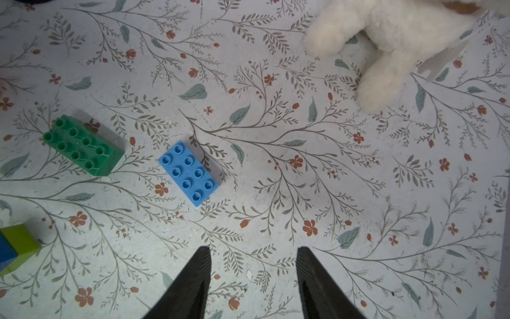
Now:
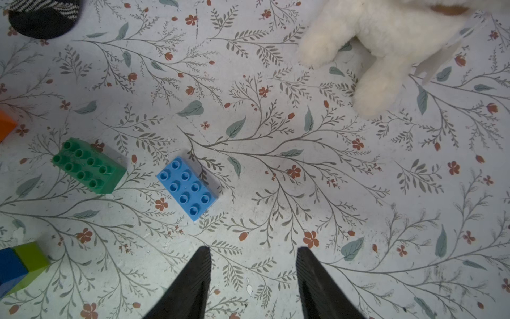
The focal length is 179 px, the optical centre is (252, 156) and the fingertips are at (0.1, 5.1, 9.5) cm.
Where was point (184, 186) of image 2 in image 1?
[187, 172]
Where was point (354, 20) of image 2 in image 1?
[366, 12]
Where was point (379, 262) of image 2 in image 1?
[373, 250]
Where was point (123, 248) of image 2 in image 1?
[121, 233]
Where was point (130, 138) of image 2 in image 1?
[128, 119]
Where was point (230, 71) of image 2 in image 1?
[235, 55]
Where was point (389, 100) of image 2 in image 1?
[391, 96]
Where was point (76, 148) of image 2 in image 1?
[70, 127]
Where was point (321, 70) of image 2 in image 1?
[327, 62]
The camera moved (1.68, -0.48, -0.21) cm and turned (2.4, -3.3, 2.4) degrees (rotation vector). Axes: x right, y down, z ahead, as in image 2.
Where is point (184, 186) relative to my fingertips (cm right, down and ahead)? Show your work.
Match in image 1: (187, 172)
Lens distortion: small
With the camera's turn undone = (187, 172) rotated by (-2.4, 3.3, -2.4) degrees = (199, 182)
Parallax in x = 199 - 184 = 15 px
Pixels from centre = 199 - 252 = -53 px
Depth = (focal length * move right - pixels from centre * move ahead) / parallax = (179 * 1.68 - (-53) * (-0.21)) / 15 = (300.72 - 11.13) / 15 = 289.59 / 15 = 19.3 cm
Right of the camera ≈ -7.4 cm
Down from the camera ≈ 3.1 cm
Offset = (right, down, depth) - fingertips = (-7.4, 3.1, 19.3) - (0.1, 5.1, 9.5) = (-7.5, -2.0, 9.8) cm
Between the fingers? no
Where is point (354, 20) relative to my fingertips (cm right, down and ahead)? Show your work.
Match in image 1: (366, 12)
Lens distortion: small
With the camera's turn undone = (366, 12) rotated by (-2.4, 3.3, -2.4) degrees = (371, 14)
Parallax in x = 371 - 354 = 17 px
Pixels from centre = 371 - 252 = 119 px
Depth = (focal length * move right - pixels from centre * move ahead) / parallax = (179 * 1.68 - 119 * (-0.21)) / 17 = (300.72 - (-24.99)) / 17 = 325.71 / 17 = 19.2 cm
Right of the camera ≈ 10.9 cm
Down from the camera ≈ -13.6 cm
Offset = (right, down, depth) - fingertips = (10.9, -13.6, 19.2) - (0.1, 5.1, 9.5) = (10.8, -18.7, 9.7) cm
Between the fingers? no
